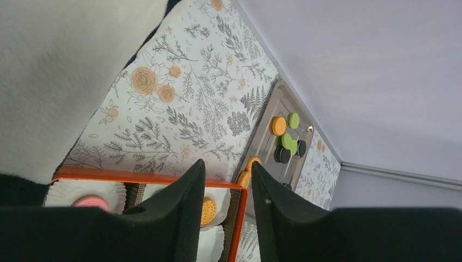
Operator: After rotating the photo 90 degrees clockwise, is the orange cookie seen at column 209, row 206 higher or lower than the pink cookie seen at column 90, row 200?
Robot: lower
Operator: If you stood behind the lens, would the pink cookie seen at column 90, row 200 be on your right compared to the orange cookie seen at column 209, row 206?
Robot: no
Operator: Suppose a laser rangefinder on the camera measures both. Which reflection returns later, the pink cookie seen at column 90, row 200 or the orange cookie seen at column 209, row 206?
Robot: the orange cookie
